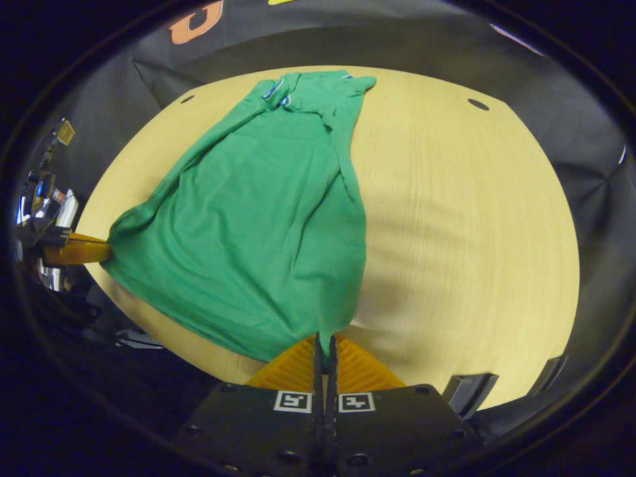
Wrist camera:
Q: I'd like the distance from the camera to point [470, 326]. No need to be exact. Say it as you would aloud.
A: Fourteen centimetres.
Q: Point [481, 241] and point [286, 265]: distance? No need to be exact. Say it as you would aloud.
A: Twenty centimetres.
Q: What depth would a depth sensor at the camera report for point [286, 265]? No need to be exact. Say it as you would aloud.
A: Nineteen centimetres.
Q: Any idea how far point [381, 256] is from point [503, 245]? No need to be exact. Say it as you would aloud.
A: Fifteen centimetres.
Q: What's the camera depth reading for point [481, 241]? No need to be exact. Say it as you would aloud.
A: Seventeen centimetres.
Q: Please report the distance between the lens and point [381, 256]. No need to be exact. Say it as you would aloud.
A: Nineteen centimetres.
